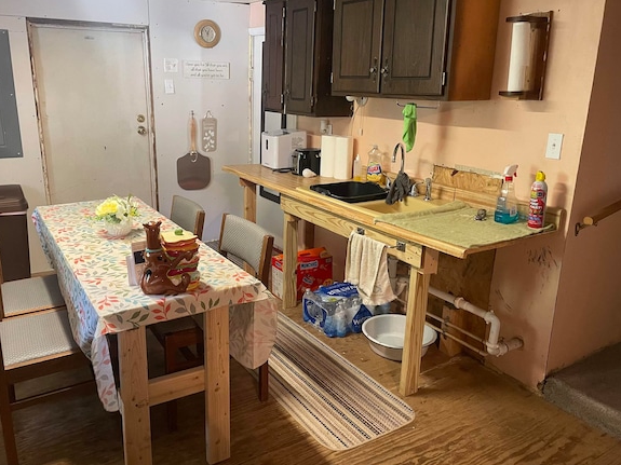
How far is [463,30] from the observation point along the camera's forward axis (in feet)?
7.96

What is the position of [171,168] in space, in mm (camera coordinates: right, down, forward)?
(-1172, -536, 4393)

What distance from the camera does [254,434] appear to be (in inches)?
89.4

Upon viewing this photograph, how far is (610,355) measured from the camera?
2.79 metres

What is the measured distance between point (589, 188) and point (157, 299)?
1.92 m

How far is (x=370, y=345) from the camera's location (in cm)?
298

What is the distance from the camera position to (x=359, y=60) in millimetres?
2928

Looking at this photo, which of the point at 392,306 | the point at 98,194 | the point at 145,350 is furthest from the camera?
the point at 98,194

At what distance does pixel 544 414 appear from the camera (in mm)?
2451

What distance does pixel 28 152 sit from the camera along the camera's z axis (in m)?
3.74

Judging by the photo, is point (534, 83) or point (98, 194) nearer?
point (534, 83)

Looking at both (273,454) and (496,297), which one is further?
(496,297)

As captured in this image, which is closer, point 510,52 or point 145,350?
point 145,350

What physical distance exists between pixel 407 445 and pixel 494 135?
1505 mm

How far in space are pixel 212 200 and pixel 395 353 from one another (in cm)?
247

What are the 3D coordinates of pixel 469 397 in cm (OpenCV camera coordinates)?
(76, 79, 257)

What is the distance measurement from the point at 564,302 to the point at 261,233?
57.4 inches

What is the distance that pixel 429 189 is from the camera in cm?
289

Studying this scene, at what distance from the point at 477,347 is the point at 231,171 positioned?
201 cm

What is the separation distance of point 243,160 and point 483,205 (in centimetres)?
261

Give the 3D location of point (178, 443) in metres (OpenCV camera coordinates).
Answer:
(-0.55, 0.88, 2.19)

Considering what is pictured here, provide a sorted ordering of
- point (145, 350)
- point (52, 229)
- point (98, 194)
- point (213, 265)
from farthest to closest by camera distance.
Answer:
point (98, 194), point (52, 229), point (213, 265), point (145, 350)

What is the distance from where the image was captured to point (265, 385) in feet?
8.12
